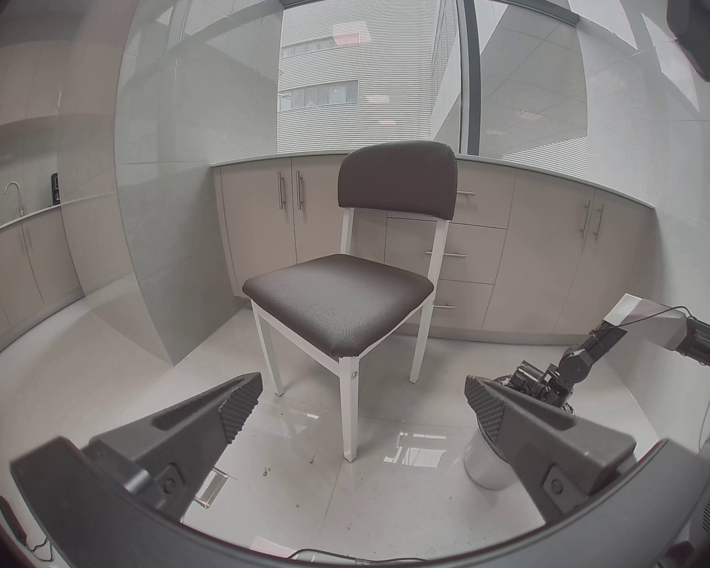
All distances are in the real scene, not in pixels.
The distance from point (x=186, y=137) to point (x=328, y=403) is 44.9 inches.
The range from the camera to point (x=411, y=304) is 18.9 inches.
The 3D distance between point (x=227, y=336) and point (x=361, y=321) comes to 35.2 inches.
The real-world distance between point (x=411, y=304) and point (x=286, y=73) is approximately 65.4 inches.
